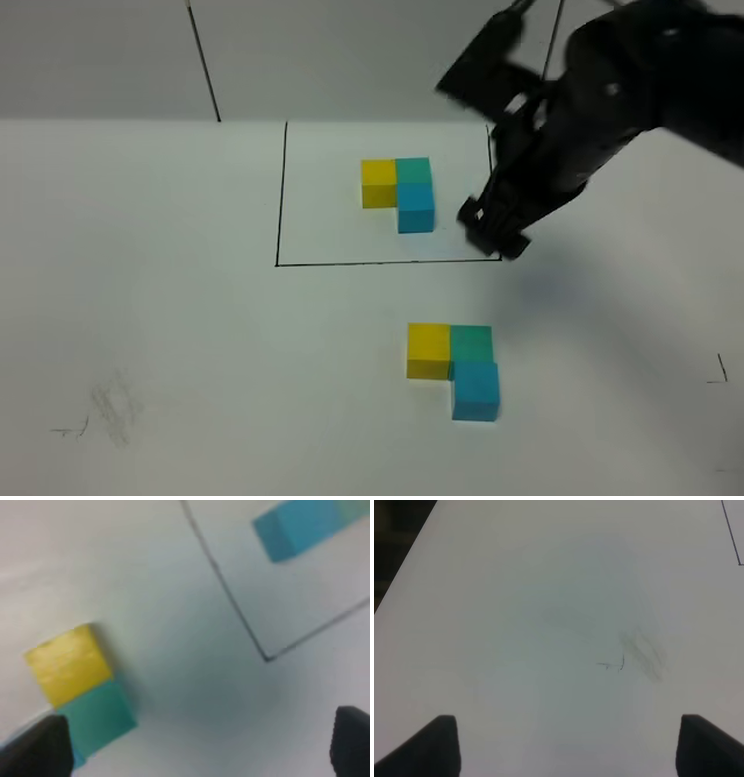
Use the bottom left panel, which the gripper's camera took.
### Sideways distance, fingertips to the teal-green block at column 99, row 721?
5.9 centimetres to the left

### Looking at the image, does the yellow block at column 68, row 663 sit to the right of the end effector? Write 1 for yes and 0 for no.
0

### how far forward along the tool axis is the teal-green block at column 99, row 721 relative to the finger tips
about 8.9 centimetres

